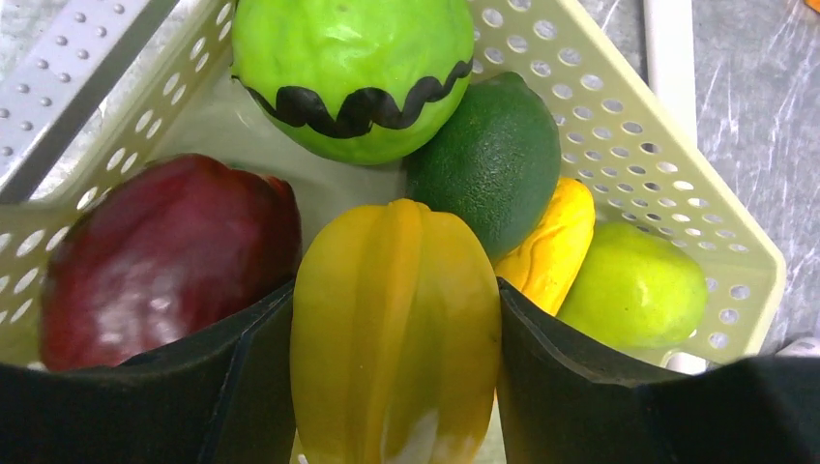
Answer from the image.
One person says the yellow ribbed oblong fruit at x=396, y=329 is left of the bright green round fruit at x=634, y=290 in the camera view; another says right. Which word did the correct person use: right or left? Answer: left
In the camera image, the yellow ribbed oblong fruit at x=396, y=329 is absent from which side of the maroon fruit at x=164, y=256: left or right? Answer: left
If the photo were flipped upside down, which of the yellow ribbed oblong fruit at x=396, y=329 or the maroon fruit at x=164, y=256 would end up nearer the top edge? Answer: the yellow ribbed oblong fruit
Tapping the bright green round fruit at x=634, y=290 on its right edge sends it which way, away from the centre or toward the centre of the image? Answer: toward the centre
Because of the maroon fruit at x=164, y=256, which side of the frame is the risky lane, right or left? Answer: left
